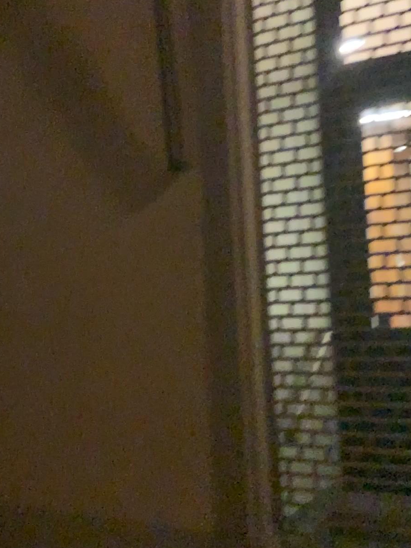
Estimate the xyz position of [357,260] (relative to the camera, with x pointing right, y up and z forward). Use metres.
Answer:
(0.63, 0.06, 3.11)

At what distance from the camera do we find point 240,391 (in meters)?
3.22

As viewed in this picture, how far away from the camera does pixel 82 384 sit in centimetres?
359

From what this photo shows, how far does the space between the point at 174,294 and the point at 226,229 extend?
1.24 feet

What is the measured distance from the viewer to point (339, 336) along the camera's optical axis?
3164 millimetres

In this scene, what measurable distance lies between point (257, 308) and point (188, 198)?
0.58m

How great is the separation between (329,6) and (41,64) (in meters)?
1.50

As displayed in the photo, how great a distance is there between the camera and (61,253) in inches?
144

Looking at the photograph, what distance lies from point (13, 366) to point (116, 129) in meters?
1.34

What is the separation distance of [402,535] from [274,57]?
6.86 feet

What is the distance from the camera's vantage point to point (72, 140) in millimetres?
3641

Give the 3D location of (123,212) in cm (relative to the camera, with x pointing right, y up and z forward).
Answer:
(-39, 29, 348)

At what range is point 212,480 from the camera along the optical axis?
10.7ft

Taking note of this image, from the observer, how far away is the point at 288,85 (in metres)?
3.28

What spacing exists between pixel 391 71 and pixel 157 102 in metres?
1.05

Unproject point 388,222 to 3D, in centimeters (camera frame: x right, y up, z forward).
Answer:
(75, 21, 306)

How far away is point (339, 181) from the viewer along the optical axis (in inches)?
124

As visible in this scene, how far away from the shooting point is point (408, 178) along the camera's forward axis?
9.88ft
